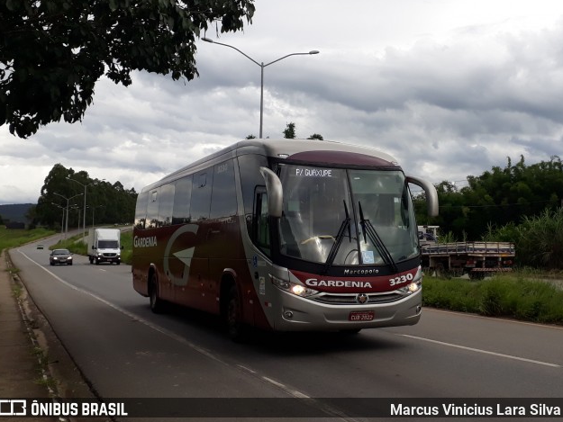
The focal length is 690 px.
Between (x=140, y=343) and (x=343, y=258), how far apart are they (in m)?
4.17

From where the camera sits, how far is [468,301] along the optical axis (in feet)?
52.7

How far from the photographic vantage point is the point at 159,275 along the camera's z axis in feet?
53.3

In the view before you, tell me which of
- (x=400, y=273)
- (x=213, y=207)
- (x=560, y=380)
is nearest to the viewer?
(x=560, y=380)

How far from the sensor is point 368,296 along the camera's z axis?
976 cm

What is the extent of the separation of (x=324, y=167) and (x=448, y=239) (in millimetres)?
25394

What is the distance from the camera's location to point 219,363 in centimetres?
967

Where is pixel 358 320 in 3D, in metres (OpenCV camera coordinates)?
(1.08, 1.55, 9.68)

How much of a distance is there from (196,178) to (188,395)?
266 inches

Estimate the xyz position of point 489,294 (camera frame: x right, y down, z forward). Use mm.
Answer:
(4635, 1866, 15306)

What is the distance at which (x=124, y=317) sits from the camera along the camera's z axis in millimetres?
15943

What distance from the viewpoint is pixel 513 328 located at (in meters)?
12.9

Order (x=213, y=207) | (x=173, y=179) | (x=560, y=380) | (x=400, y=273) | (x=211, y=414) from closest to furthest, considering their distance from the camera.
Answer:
1. (x=211, y=414)
2. (x=560, y=380)
3. (x=400, y=273)
4. (x=213, y=207)
5. (x=173, y=179)

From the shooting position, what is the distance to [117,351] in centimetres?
1088

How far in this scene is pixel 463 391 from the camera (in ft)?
24.9

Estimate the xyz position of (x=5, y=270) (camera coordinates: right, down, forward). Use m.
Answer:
(-16.45, 3.55, 40.92)

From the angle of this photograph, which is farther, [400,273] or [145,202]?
[145,202]

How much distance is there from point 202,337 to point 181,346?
3.79ft

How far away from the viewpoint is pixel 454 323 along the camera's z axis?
13.9 meters

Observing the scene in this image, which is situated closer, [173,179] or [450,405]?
[450,405]

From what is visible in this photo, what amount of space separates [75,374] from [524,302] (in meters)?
9.52

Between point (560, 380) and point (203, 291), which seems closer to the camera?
point (560, 380)

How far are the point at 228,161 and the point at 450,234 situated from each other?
82.0 ft
